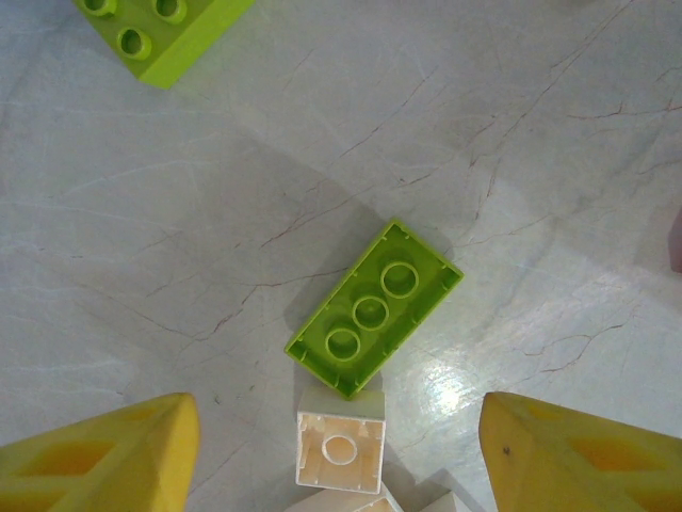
[request] the depth at the surface at (606,57), in centimeters? Tell me briefly.
[reply] 13.4 cm.
[request] I'm checking: the surface at (380,159) further than 6.6 cm from the camera?
[reply] yes
[request] How far do you reckon the cream brick at (341,453) is from the upside-down green brick at (375,307), in centimeters? Tell me briefly.
[reply] Roughly 5.5 cm.
[request] How far is the upside-down green brick at (375,307) from where the picture was taken, in centimeters? Tell me briefly.
[reply] Roughly 15.1 cm from the viewpoint.
[request] Work out how far the cream brick at (341,453) is from the camera's viewpoint. Give it in centimeters. Tell me briefly.
[reply] Looks like 15.3 cm.
[request] Give an estimate of the distance between the surface at (380,159) and the surface at (583,224). Give it in centimeters. Tell me briefly.
[reply] approx 7.5 cm
[request] How far back from the lens is the surface at (583,224), in centimeters? Tell me briefly.
[reply] It's 14.7 cm away.
[request] How far into the scene is the surface at (448,26), counting from the camera, in centimeters? Tell me briefly.
[reply] 13.7 cm, roughly.
